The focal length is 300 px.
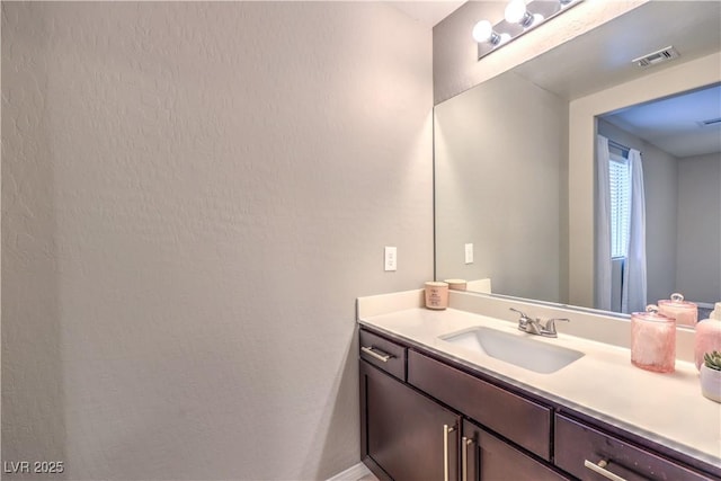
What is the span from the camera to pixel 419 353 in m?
1.20

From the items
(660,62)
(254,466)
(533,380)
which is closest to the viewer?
(533,380)

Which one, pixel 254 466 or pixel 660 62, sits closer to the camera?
pixel 660 62

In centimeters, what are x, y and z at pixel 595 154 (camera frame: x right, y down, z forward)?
(97, -35, 125)

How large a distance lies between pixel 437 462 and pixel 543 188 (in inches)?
48.8

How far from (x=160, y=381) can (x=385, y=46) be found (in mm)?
1846

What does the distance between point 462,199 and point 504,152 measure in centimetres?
33

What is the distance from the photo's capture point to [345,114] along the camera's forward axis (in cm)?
150

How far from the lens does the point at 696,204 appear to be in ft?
3.29

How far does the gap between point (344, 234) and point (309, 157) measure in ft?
1.31

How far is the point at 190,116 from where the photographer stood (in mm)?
1131

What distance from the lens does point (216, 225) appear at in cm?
118

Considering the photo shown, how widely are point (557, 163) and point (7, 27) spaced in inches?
77.7

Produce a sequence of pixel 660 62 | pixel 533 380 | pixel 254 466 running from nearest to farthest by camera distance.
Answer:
pixel 533 380 → pixel 660 62 → pixel 254 466

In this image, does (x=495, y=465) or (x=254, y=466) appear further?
(x=254, y=466)

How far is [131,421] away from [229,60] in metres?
1.37

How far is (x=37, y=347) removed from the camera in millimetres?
911

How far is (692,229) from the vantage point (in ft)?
3.34

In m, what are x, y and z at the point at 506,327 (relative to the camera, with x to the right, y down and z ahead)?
(0.67, 0.40, 1.39)

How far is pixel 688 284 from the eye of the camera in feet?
3.32

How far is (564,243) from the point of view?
1332mm

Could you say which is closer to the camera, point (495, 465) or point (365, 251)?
point (495, 465)

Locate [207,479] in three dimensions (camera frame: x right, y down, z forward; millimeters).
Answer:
(-589, 922, 1175)
